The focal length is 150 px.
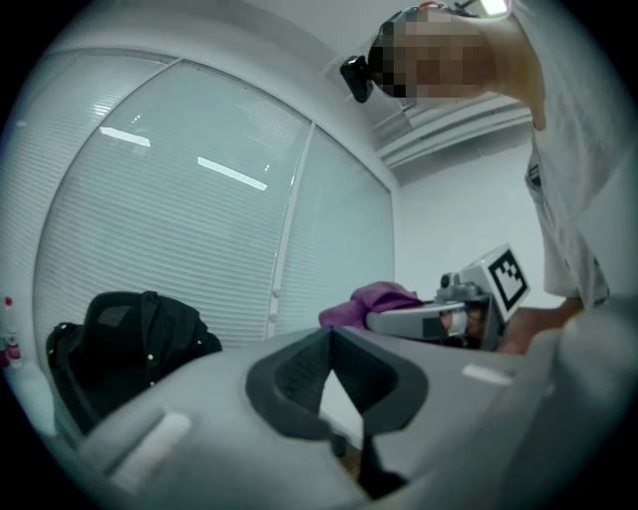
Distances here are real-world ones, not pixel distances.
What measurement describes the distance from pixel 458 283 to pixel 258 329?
669 mm

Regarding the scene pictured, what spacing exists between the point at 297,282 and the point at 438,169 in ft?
6.601

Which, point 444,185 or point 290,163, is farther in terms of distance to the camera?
point 444,185

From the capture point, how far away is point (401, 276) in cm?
135.6

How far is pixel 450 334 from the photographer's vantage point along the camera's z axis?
0.364 ft

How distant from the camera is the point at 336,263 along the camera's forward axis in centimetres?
89.9

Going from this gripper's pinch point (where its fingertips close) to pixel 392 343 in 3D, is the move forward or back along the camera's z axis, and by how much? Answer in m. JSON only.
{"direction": "back", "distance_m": 0.034}

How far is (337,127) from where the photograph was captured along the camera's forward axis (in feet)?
3.606

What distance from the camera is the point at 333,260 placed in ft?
2.921

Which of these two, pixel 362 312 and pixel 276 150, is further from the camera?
pixel 276 150

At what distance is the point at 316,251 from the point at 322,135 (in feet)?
3.026

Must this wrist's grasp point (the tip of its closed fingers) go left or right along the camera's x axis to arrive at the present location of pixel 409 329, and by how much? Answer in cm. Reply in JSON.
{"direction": "right", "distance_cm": 7.7}

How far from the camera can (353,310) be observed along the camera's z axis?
0.157m

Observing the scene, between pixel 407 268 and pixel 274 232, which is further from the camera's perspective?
pixel 407 268

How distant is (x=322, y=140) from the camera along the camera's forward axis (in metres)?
0.981

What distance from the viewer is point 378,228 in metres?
1.263

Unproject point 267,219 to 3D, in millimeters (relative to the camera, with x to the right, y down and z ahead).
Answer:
(-248, -160, 658)

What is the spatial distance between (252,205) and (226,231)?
16.5 cm

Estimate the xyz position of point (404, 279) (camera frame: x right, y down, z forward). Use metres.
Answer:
(0.777, 0.237, 1.307)

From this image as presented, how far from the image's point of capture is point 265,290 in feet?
2.015

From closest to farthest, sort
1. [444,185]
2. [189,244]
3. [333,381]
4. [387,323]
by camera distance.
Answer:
[387,323] < [189,244] < [333,381] < [444,185]

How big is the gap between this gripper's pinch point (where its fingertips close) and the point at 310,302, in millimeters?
678

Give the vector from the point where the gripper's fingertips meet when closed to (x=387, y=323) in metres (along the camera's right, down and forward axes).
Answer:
(0.058, 0.016, 0.026)

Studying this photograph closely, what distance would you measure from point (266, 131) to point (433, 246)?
1.572 metres

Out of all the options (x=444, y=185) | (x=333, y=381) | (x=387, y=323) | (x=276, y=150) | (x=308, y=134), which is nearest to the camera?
(x=387, y=323)

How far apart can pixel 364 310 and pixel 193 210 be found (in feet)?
2.152

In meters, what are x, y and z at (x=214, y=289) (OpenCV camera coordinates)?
(-0.400, 0.131, 0.487)
